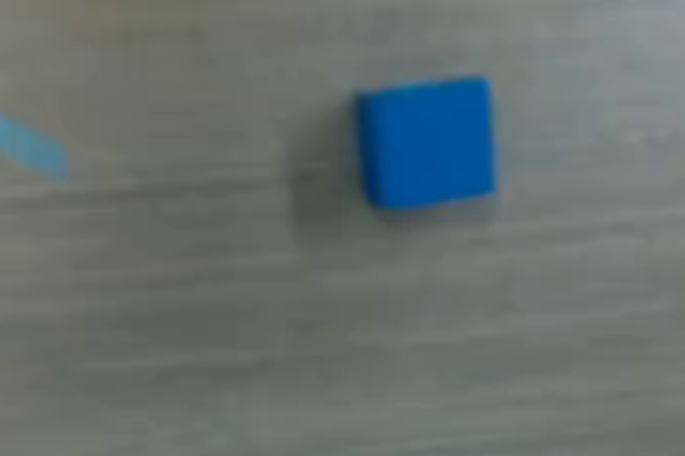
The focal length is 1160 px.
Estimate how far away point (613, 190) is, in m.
0.284
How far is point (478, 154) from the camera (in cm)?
25.2
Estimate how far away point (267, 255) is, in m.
0.279
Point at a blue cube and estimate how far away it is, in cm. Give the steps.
Position in the image: (427, 133)
Edge pixels: (362, 151), (491, 138)
Apparent size = sqrt((491 - 362)^2 + (151 - 138)^2) = 130 px
True size ≈ 2.8 cm
Depth = focal length * true size / apparent size = 1160 * 2.8 / 130 = 25.0 cm
